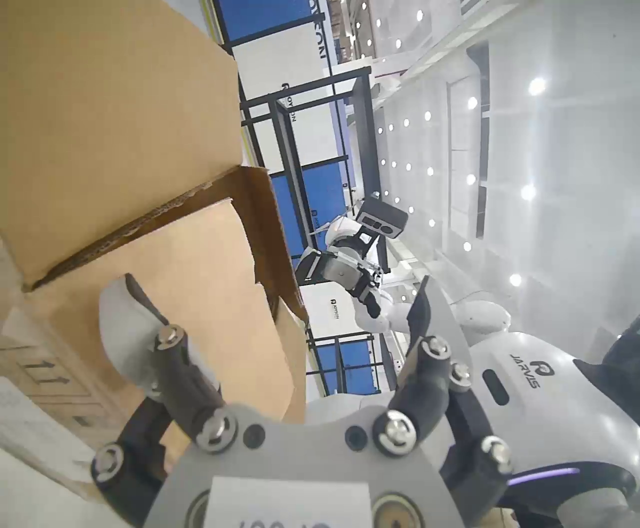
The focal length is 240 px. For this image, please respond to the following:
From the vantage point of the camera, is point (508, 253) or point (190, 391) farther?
point (508, 253)

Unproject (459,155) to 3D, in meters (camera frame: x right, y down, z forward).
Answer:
(3.137, -2.290, 4.733)

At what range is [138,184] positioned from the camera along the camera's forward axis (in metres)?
0.132

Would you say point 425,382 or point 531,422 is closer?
point 425,382

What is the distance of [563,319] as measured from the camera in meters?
3.592

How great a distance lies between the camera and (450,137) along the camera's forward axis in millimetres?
4836

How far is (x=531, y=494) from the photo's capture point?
0.300m

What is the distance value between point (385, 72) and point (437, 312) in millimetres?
6075

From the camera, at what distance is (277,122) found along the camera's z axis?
0.870 meters

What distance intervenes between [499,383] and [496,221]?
17.279ft

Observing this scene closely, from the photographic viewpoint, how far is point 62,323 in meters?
0.083

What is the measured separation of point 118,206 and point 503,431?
542 mm

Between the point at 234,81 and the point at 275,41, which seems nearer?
the point at 234,81

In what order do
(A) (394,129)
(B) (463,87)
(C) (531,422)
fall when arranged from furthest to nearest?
1. (A) (394,129)
2. (B) (463,87)
3. (C) (531,422)

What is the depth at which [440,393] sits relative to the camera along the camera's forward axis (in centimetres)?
6.6

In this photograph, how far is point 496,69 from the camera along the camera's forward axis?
375.3cm

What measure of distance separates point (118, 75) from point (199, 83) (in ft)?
0.324

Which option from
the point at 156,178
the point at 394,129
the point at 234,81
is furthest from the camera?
the point at 394,129

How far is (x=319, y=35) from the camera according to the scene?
2262mm

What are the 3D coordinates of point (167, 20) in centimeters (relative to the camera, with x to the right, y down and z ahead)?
(-8.8, -15.8, 13.8)

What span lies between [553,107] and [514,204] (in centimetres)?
151.3

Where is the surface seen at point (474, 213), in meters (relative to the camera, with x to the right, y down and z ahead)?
(3.394, -1.103, 4.692)

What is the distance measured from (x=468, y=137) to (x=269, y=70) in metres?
4.156
